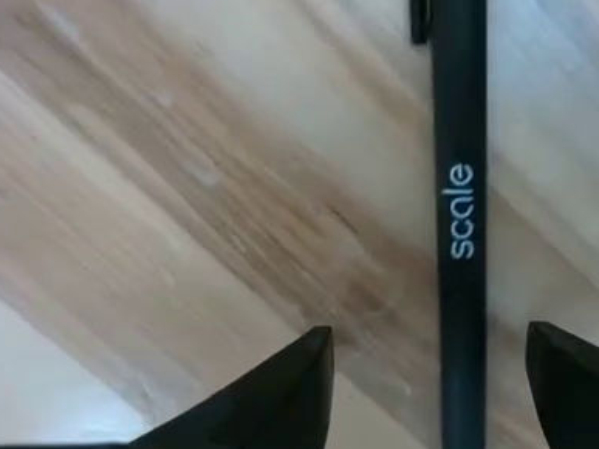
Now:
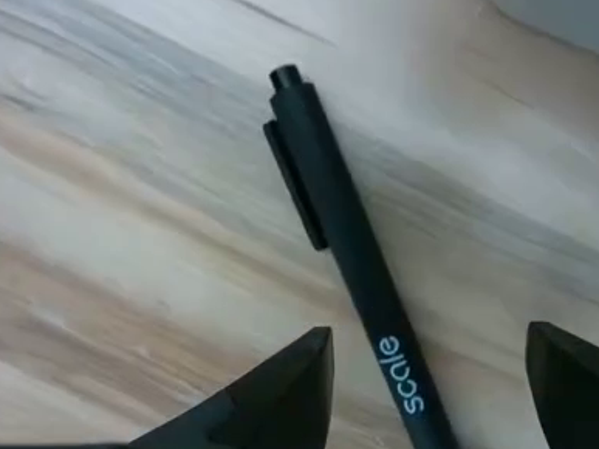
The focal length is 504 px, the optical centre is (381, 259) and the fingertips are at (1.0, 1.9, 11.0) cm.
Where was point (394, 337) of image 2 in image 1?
[469, 166]
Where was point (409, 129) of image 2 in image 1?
out of view
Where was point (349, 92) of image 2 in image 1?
out of view
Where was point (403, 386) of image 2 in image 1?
[458, 225]
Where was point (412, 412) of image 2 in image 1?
[457, 257]
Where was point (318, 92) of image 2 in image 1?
out of view
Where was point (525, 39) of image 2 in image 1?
out of view
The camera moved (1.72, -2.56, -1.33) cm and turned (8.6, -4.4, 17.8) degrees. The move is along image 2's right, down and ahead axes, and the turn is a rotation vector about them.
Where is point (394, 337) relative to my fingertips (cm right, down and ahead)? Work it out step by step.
Same point in image 1: (469, 166)
Lens distortion: small
With the camera's turn undone = (469, 166) rotated by (-8.6, 4.4, -17.8) degrees = (486, 213)
Disparity in y = 213 - 337 = -124 px
Pixels from centre = 213 - 259 = -46 px
Depth = (focal length · move down - pixels from centre · move ahead) / disparity = (504 · (-2.56) - (-46) · (-1.33)) / (-124) = (-1290.24 - 61.18) / (-124) = -1351.42 / (-124) = 10.9 cm
Right of the camera = (x - centre x) · depth / focal length = (394 - 381) · 10.9 / 504 = 0.3 cm
Down from the camera = (y - centre y) · depth / focal length = (337 - 259) · 10.9 / 504 = 1.7 cm
Offset = (right, down, depth) - fingertips = (0.3, 1.7, 10.9) - (1.0, 1.9, 11.0) = (-0.7, -0.2, -0.1) cm
Between the fingers? yes
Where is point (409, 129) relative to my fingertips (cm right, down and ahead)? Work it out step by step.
Same point in image 1: out of view, so can't triangulate
Depth ≈ 11.1 cm
Right of the camera = (x - centre x) · depth / focal length = (409 - 381) · 11.1 / 504 = 0.6 cm
Down from the camera = (y - centre y) · depth / focal length = (129 - 259) · 11.1 / 504 = -2.9 cm
Offset = (right, down, depth) - fingertips = (0.6, -2.9, 11.1) - (1.0, 1.9, 11.0) = (-0.4, -4.8, 0.1) cm
Between the fingers? no
